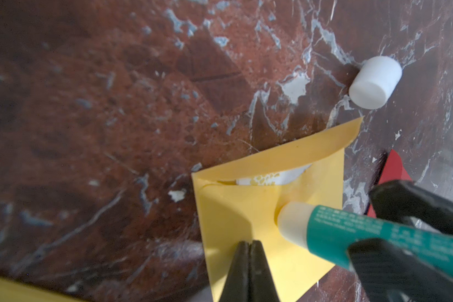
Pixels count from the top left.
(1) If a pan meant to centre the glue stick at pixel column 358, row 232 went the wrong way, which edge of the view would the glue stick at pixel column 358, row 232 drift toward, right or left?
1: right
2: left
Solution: 1
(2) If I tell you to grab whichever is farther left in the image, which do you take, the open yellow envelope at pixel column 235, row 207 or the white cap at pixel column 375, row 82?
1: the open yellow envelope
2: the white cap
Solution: 1
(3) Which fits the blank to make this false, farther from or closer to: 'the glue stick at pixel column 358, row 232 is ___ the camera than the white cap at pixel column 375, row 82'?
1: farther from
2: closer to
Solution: 1
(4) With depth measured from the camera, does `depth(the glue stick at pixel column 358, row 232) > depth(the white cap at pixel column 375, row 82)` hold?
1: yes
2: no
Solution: 2
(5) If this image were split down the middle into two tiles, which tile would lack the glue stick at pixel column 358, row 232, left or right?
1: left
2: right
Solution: 1
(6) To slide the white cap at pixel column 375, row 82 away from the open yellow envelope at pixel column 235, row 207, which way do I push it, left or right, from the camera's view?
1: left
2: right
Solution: 2
